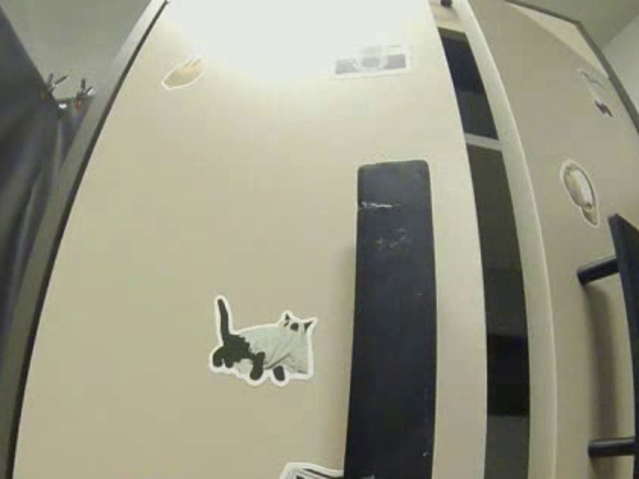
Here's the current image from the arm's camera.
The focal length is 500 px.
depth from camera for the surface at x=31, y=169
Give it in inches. 40.4
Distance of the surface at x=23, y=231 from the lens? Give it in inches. 39.4
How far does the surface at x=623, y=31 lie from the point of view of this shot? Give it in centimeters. 178.5
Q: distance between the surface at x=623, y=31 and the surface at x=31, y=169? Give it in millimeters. 2463
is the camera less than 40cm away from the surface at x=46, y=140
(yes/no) no
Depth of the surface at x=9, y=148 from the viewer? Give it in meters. 0.915
